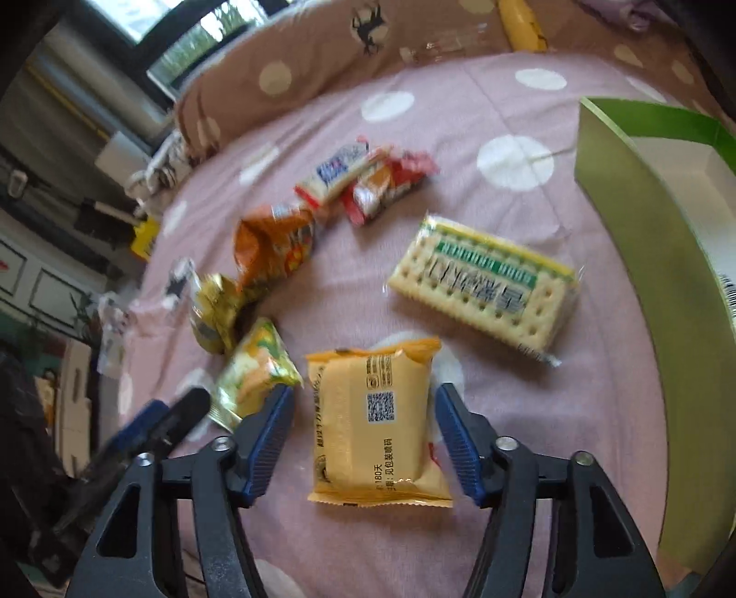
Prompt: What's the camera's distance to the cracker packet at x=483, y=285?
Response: Somewhere near 0.140 m.

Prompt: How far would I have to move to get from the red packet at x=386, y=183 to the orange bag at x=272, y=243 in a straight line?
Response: 0.099 m or so.

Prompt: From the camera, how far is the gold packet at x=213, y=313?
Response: I'd say 0.191 m.

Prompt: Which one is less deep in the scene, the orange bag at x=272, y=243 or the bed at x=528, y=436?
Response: I'd say the bed.

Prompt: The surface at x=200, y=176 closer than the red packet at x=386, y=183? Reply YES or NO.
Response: NO

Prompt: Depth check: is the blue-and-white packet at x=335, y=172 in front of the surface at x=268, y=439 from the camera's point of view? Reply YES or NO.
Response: NO

